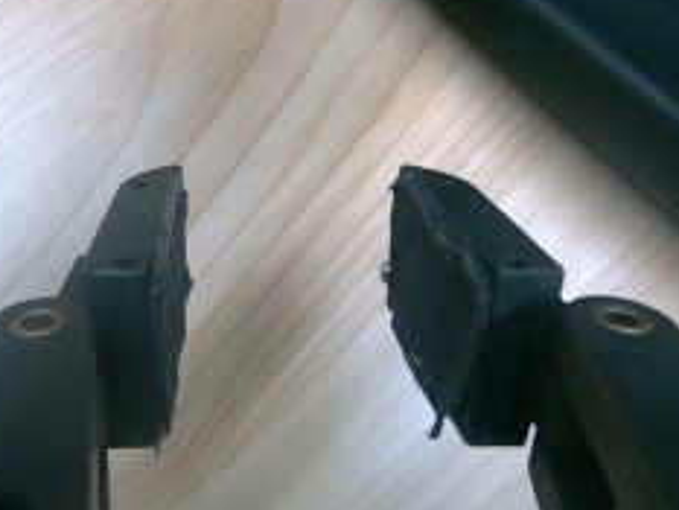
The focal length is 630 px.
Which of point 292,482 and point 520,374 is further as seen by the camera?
point 292,482

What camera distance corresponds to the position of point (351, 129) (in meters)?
0.146

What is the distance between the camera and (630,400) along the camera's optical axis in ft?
0.219

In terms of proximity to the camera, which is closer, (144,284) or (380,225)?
(144,284)

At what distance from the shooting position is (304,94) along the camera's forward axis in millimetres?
145

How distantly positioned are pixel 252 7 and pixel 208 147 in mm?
36

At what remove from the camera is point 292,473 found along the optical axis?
0.132 metres

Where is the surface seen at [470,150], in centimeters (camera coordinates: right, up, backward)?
(2.9, 2.4, -15.1)

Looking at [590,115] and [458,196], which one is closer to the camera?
[458,196]

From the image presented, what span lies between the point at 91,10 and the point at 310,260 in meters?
0.077

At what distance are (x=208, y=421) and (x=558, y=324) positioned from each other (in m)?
0.078

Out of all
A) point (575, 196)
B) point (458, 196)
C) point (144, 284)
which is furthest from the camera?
point (575, 196)

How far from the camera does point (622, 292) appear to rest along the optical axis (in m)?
0.152

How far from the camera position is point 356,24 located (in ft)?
0.493

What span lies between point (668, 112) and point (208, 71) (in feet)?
0.330

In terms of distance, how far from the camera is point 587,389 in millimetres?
71

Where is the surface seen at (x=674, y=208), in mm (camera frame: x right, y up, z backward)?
(74, 11, -154)

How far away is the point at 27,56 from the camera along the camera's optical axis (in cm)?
13.5

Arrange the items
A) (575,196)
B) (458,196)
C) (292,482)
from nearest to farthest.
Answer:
(458,196) → (292,482) → (575,196)

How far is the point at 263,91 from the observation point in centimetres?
14.4

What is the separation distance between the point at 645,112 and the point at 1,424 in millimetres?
140

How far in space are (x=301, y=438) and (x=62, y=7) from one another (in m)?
0.111

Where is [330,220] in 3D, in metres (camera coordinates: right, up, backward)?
(-0.002, 0.008, -0.142)
